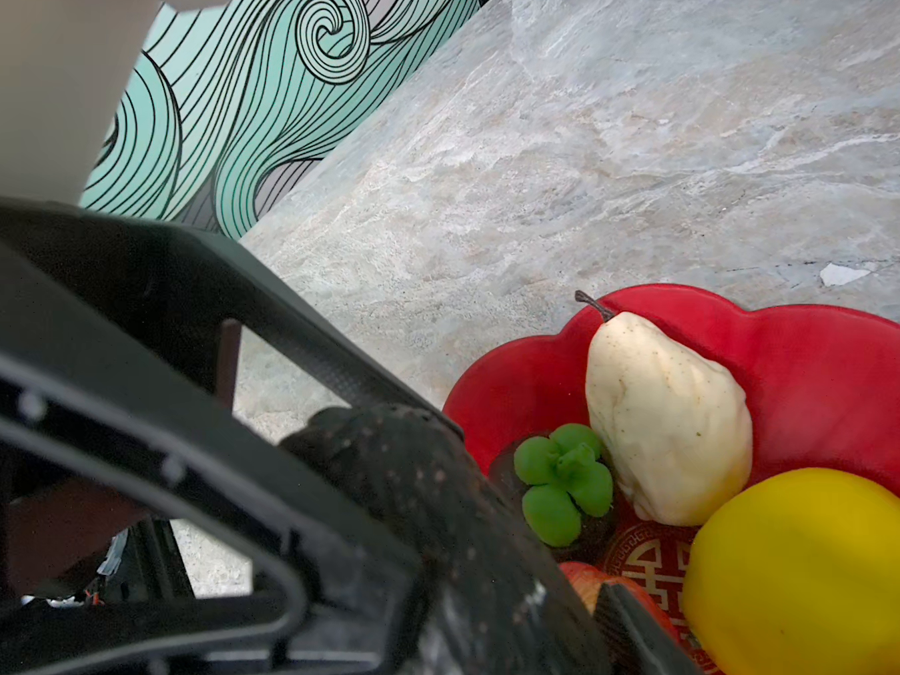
If I tell the robot to shift its gripper rightward in the camera frame, will that help it reach the yellow lemon?
[a] yes
[b] no
[a]

Seen through the front of a slide of this image, which side holds the yellow lemon, left or right?
[a] right
[b] left
[a]

Scanning this image left to right, as in English, would you reach the red scalloped fruit bowl at column 864, row 401 before or after the centre?
[a] before
[b] after
[b]

